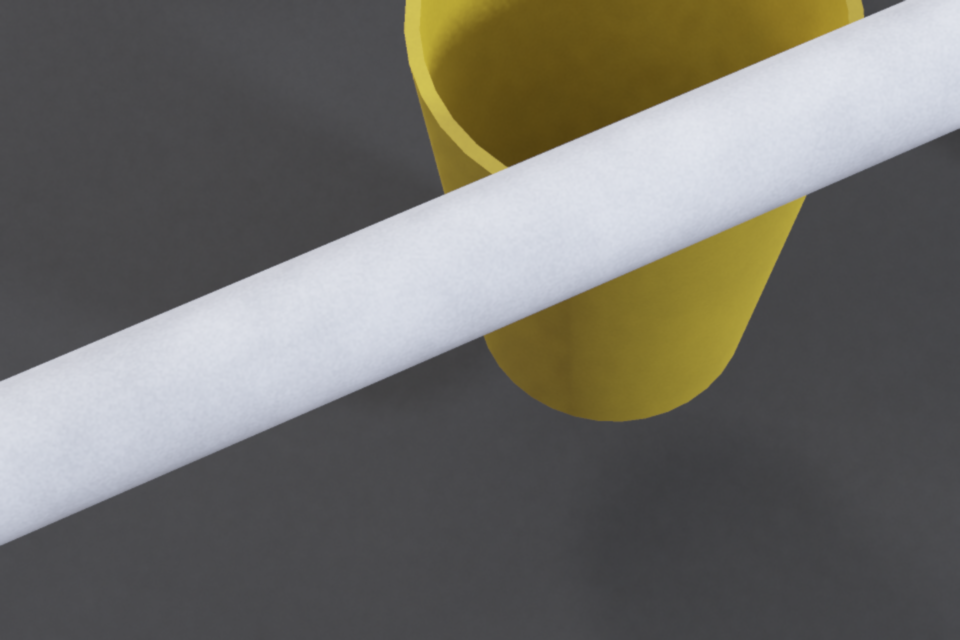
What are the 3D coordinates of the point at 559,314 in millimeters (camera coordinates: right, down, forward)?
(17, -1, 522)

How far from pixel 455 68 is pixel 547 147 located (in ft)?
0.197

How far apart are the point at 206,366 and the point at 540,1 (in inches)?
6.06

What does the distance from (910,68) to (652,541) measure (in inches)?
7.56

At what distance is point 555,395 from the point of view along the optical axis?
56.9 centimetres

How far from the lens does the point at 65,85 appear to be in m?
0.675

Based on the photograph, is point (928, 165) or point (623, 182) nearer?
point (623, 182)

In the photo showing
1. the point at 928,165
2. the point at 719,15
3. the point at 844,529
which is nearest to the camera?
the point at 719,15

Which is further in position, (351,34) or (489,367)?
(351,34)

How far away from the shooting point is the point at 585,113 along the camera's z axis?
578mm

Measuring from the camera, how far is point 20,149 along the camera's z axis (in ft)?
2.183

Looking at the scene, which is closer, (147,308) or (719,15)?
(719,15)

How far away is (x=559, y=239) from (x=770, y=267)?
111mm

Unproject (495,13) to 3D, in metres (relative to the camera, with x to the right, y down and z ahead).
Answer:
(0.003, -0.066, 0.534)

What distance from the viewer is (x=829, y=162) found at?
450mm

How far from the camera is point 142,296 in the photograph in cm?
64.4

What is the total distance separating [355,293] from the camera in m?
0.428

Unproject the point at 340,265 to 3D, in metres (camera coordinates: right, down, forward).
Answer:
(-0.024, -0.009, 0.430)

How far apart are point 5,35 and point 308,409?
28.2cm

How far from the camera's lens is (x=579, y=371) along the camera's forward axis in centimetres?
54.9

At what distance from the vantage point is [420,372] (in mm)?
633

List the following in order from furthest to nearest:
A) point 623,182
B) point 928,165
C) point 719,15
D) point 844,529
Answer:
point 928,165 → point 844,529 → point 719,15 → point 623,182

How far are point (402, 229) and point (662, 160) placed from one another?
48 millimetres
